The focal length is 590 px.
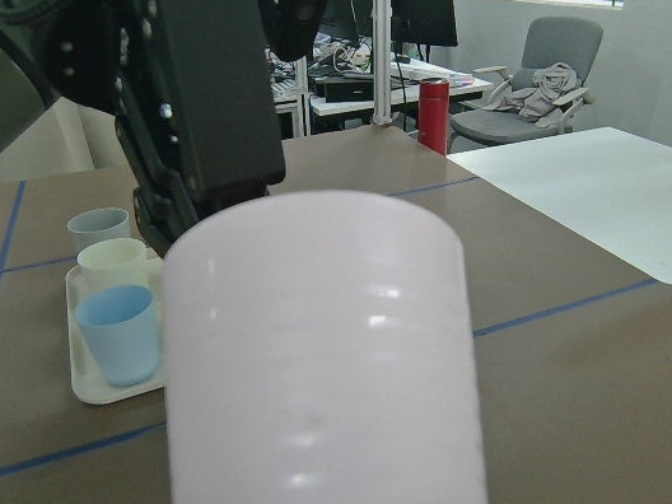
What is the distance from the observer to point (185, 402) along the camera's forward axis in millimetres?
137

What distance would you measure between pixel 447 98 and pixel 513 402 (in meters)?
0.841

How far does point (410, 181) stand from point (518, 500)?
2.261 feet

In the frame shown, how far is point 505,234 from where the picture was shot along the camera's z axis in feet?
2.859

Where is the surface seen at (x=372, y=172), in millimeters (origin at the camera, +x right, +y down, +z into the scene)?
(70, -153, 1123)

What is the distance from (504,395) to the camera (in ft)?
1.885

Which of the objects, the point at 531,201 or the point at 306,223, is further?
the point at 531,201

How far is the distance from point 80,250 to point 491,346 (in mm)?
514

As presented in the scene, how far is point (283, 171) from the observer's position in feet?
0.689

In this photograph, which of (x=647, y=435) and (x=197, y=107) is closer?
(x=197, y=107)

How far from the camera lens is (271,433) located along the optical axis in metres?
0.125

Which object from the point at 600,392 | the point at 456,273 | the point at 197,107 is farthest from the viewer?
the point at 600,392

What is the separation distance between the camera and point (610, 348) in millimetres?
630

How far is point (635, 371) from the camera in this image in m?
0.595

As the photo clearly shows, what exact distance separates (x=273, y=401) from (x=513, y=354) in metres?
0.548

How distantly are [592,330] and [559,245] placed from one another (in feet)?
0.672

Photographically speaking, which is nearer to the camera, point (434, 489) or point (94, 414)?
point (434, 489)

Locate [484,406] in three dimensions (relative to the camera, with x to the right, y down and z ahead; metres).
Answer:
(0.141, 0.147, 0.563)

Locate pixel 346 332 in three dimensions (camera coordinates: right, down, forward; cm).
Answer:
(0.2, 1.8, 12.9)

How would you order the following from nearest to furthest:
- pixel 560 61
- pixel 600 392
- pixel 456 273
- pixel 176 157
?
pixel 456 273, pixel 176 157, pixel 600 392, pixel 560 61

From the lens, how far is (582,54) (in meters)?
2.674

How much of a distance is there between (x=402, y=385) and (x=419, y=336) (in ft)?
0.040

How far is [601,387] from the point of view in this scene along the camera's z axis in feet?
1.894
